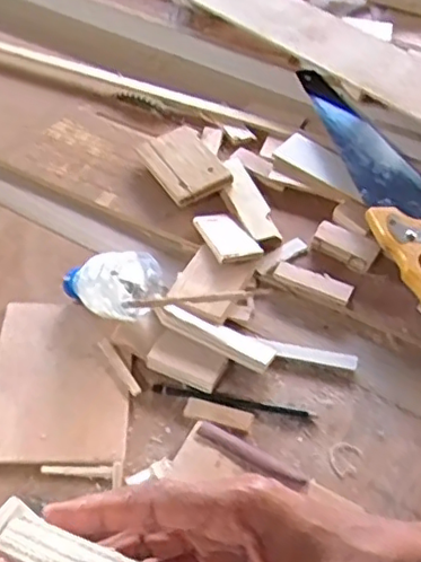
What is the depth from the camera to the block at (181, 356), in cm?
62.6
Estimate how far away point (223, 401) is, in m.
0.602
